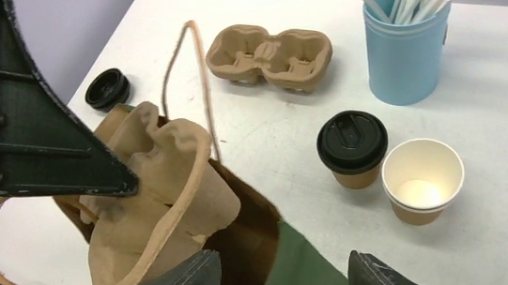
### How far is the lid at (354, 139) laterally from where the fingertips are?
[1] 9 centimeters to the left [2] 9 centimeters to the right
2

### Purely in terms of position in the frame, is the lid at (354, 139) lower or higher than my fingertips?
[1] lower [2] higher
2

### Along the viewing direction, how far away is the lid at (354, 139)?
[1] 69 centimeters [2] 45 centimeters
2

